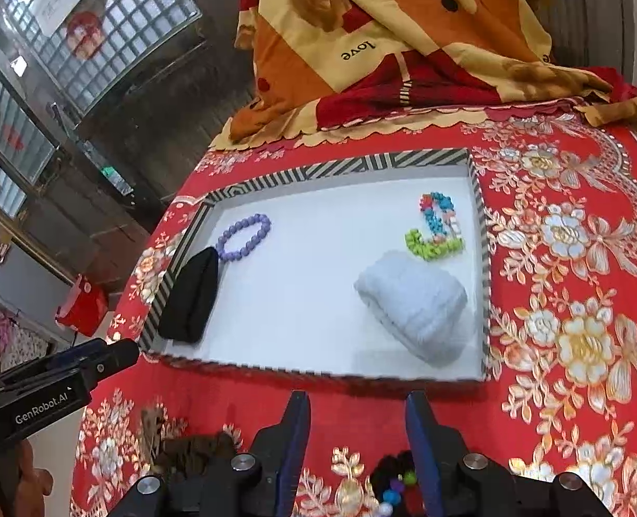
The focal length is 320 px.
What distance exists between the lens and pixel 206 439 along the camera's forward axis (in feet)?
0.721

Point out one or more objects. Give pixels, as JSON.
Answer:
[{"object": "multicoloured bead bracelet", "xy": [436, 229]}, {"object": "pale blue knitted band", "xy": [415, 304]}]

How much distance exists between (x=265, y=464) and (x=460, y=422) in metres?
0.158

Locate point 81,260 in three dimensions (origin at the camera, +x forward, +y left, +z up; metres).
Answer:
(1.837, 1.681, 0.077)

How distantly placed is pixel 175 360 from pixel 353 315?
0.587ft

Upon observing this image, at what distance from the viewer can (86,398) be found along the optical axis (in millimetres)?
127

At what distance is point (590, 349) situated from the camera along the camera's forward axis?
161 mm

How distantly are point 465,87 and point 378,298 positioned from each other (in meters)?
0.381

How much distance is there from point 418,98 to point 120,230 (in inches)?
54.41

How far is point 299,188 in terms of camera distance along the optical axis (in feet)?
1.255

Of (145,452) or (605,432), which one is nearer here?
(605,432)

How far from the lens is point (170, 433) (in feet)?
0.849

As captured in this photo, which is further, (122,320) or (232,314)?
(122,320)

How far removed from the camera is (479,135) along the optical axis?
0.349m

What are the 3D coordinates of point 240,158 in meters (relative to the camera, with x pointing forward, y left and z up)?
(0.544, 0.140, 0.181)

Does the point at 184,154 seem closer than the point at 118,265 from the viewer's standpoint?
Yes

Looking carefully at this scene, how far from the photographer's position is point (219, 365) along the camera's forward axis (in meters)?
0.242

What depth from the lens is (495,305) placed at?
0.706 ft
